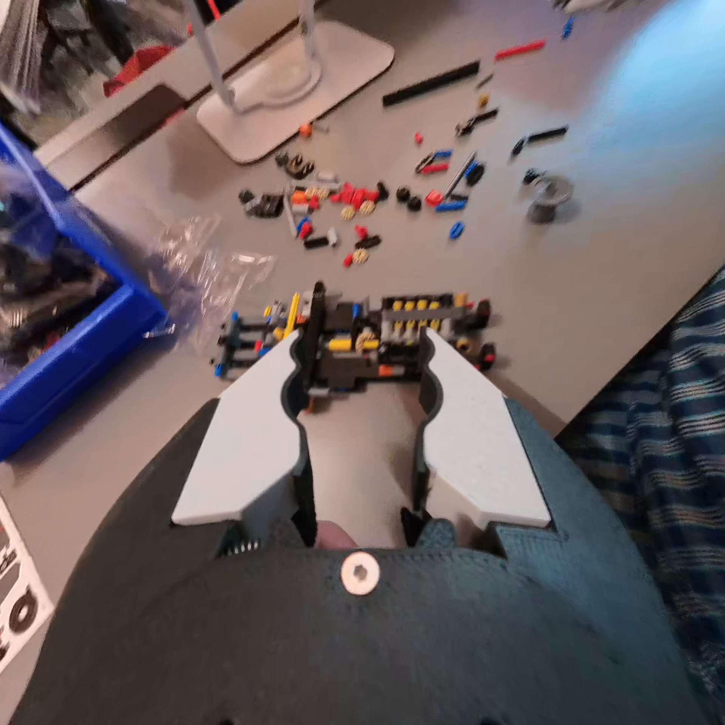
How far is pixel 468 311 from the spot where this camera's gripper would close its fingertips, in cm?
9.5

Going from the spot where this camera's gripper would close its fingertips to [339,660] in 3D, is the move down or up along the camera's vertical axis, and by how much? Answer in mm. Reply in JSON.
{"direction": "down", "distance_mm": 55}

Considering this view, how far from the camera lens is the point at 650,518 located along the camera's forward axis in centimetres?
18.0

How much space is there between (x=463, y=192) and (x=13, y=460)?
0.452 metres

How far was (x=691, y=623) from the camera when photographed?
0.159 m

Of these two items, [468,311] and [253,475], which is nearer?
[253,475]

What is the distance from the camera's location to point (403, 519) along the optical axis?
183 millimetres

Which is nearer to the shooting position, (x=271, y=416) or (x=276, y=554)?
(x=276, y=554)

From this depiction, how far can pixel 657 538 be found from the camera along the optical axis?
0.572 feet

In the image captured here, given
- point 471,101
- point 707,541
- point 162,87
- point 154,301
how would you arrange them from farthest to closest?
point 162,87, point 471,101, point 154,301, point 707,541

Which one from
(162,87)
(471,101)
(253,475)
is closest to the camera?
(253,475)

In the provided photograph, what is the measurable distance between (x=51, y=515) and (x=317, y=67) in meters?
0.527

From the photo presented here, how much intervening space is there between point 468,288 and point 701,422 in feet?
0.487

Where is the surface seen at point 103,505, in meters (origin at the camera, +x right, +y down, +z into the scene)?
(-0.194, 0.108, 0.228)

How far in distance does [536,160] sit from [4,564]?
52.8 cm

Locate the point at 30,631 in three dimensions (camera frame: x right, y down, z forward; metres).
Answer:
(-0.225, 0.182, 0.206)

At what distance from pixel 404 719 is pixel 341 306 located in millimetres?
224

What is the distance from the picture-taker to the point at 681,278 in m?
0.200

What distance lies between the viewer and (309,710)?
0.037m

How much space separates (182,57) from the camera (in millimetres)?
478

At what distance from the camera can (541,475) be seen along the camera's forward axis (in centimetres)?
6.9

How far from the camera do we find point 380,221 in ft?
0.892

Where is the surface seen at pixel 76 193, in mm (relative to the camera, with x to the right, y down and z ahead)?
(-375, -222, 400)

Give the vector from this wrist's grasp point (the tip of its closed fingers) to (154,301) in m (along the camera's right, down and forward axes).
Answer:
(-0.173, -0.036, 0.102)

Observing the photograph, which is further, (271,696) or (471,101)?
(471,101)

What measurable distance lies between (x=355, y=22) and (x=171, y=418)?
0.542m

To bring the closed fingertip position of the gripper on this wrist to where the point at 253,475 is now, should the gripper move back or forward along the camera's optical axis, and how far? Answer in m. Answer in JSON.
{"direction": "back", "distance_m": 0.083}
